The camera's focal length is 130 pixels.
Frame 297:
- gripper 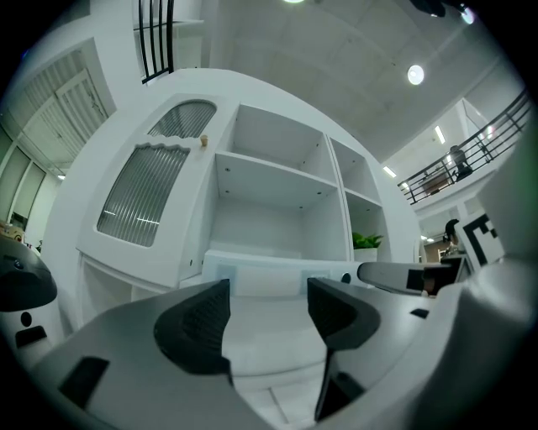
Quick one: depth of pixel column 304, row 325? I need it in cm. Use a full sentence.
Pixel column 304, row 325 lies at roughly 44.6 centimeters from the camera.
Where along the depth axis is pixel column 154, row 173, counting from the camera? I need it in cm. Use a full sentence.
The camera is separated from pixel column 154, row 173 by 23.5 centimeters.
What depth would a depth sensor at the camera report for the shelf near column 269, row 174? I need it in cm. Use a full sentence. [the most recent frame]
The shelf near column 269, row 174 has a depth from the camera of 37.4 centimeters.
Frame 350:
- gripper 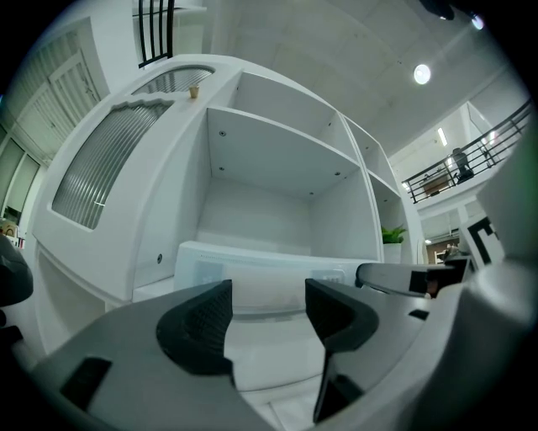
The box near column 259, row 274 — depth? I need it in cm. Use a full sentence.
The box near column 259, row 274 is at a depth of 10.7 centimeters.
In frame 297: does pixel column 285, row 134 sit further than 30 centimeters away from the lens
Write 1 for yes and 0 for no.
1
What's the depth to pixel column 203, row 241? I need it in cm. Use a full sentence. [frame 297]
Looking through the camera, pixel column 203, row 241 is about 36.4 centimeters away.
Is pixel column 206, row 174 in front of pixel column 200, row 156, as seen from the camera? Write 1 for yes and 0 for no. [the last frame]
0
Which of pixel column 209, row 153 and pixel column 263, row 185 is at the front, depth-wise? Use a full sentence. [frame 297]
Between pixel column 209, row 153 and pixel column 263, row 185, the one that comes first in depth is pixel column 209, row 153.
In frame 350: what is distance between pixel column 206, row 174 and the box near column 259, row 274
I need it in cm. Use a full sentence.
From pixel column 206, row 174 to the box near column 259, row 274 it is 34.1 centimeters.
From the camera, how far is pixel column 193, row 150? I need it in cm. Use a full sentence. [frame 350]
Pixel column 193, row 150 lies at roughly 20.4 centimeters from the camera.
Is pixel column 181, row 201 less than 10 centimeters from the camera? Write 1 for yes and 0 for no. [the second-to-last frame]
0
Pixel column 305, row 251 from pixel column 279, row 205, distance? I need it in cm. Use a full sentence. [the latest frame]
Pixel column 305, row 251 and pixel column 279, row 205 sit about 19.0 centimeters from each other.
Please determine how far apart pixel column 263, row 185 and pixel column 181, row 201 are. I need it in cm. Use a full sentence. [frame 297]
Taking depth into account, pixel column 263, row 185 and pixel column 181, row 201 are 26.9 centimeters apart.
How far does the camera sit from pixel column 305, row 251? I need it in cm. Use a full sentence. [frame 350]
From where the picture was taken, pixel column 305, row 251 is about 44.0 centimeters away.
